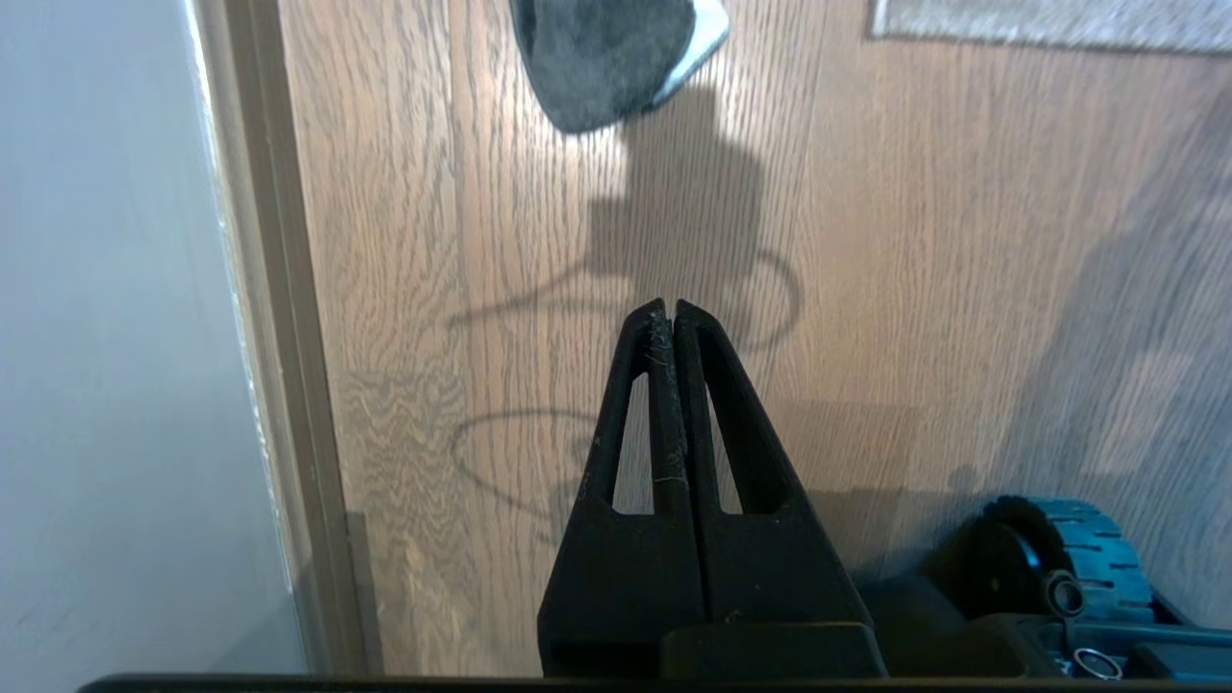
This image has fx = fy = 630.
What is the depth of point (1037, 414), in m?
0.524
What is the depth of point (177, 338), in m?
0.376
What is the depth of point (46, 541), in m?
0.299
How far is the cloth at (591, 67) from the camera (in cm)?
42.2
